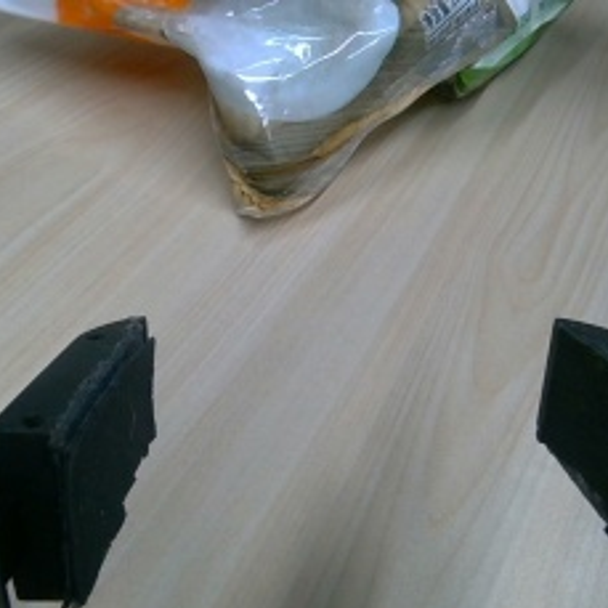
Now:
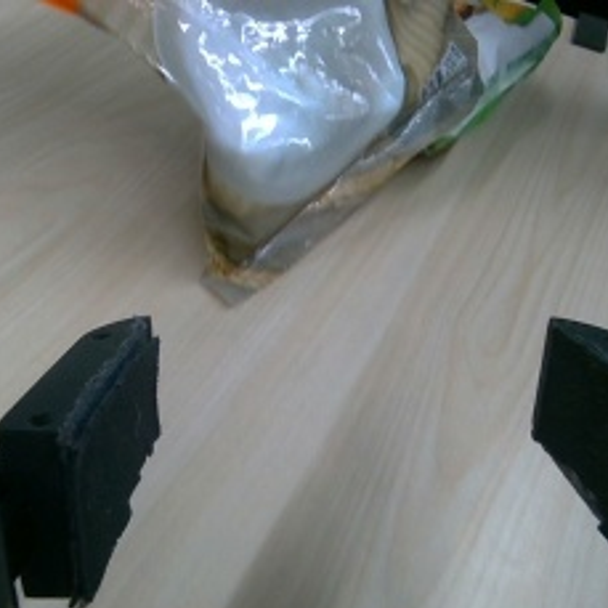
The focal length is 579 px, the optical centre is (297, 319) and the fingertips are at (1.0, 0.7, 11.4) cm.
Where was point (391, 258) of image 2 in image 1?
[426, 192]
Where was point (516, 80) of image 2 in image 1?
[551, 19]
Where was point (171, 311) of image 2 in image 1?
[213, 245]
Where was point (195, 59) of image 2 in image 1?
out of view
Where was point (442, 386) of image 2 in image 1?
[477, 310]
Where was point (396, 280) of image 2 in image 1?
[432, 212]
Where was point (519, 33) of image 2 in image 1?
out of view
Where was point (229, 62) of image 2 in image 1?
out of view
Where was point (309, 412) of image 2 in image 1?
[348, 334]
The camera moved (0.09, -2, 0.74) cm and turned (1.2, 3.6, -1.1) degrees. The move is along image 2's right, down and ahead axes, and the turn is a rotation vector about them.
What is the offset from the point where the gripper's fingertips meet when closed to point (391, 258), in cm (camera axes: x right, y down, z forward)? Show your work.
In image 1: (426, 192)
Lens distortion: small
Corrected for the turn = (426, 192) rotated by (-1.2, -3.6, 1.1) degrees = (390, 208)
Parallax in y = 208 − 258 = -50 px
Pixels from centre = 208 − 319 = -111 px
Depth = (focal length × move down − pixels from centre × move ahead) ÷ parallax = (579 × (-2) − (-111) × 0.74) ÷ (-50) = (-1158 − (-82.14)) ÷ (-50) = -1075.86 ÷ (-50) = 21.5 cm
Right of the camera = (x − centre x) × depth ÷ focal length = (391 − 297) × 21.5 ÷ 579 = 3.5 cm
Down from the camera = (y − centre y) × depth ÷ focal length = (258 − 319) × 21.5 ÷ 579 = -2.3 cm
Offset = (right, down, depth) − fingertips = (3.5, -2.3, 21.5) − (1.0, 0.7, 11.4) = (2.5, -3.0, 10.1) cm
Is that point where the fingertips would close? no
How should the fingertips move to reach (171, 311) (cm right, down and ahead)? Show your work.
In image 1: (213, 245)
Lens distortion: small
Corrected for the turn = (213, 245) rotated by (-1.2, -3.6, 1.1) degrees = (177, 255)
Parallax in y = 255 − 311 = -56 px
Pixels from centre = 255 − 319 = -64 px
Depth = (focal length × move down − pixels from centre × move ahead) ÷ parallax = (579 × (-2) − (-64) × 0.74) ÷ (-56) = (-1158 − (-47.36)) ÷ (-56) = -1110.64 ÷ (-56) = 19.8 cm
Right of the camera = (x − centre x) × depth ÷ focal length = (171 − 297) × 19.8 ÷ 579 = -4.3 cm
Down from the camera = (y − centre y) × depth ÷ focal length = (311 − 319) × 19.8 ÷ 579 = -0.3 cm
Offset = (right, down, depth) − fingertips = (-4.3, -0.3, 19.8) − (1.0, 0.7, 11.4) = (-5.3, -1.0, 8.4) cm
Is that point where the fingertips would close? no
